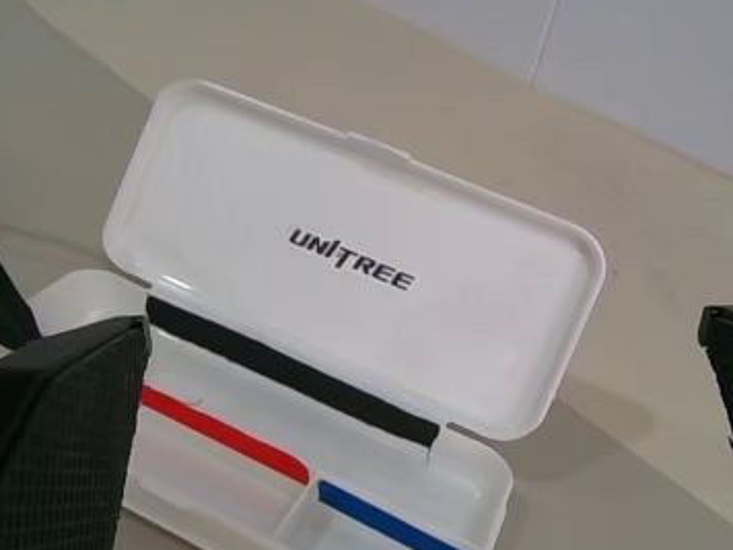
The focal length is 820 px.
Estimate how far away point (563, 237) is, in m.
0.282
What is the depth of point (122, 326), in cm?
9.7
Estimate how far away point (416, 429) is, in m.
0.290
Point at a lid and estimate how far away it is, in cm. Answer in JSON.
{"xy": [425, 289], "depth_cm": 29.3}
